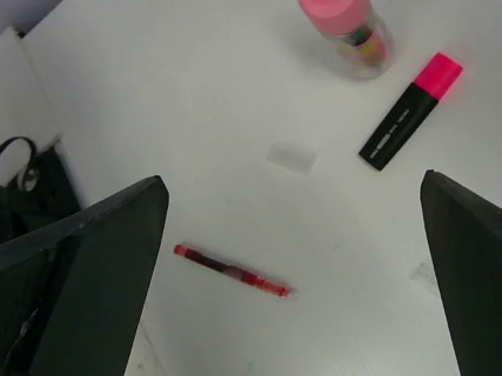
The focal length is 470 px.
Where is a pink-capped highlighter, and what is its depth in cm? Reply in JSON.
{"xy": [428, 88], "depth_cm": 36.2}
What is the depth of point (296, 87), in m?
0.42
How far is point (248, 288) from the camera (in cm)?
38.8
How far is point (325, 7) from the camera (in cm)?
28.7
